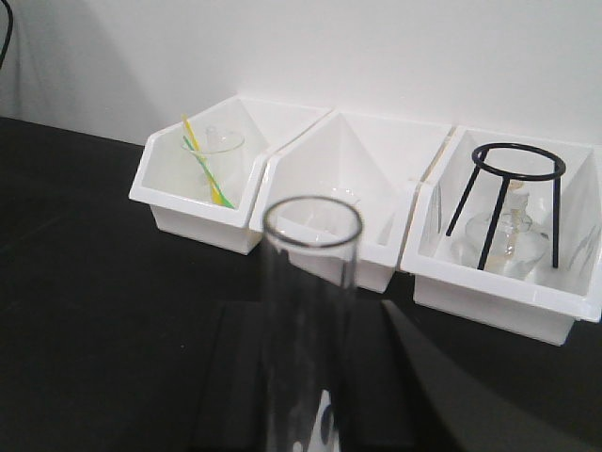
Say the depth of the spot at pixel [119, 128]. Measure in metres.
0.826m

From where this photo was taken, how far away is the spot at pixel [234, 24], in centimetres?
63.8cm

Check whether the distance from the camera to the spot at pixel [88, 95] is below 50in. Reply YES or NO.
YES

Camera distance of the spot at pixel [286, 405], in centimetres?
8.9cm

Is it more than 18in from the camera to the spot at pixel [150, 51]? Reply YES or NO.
YES

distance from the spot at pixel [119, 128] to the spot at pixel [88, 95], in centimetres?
7.7cm

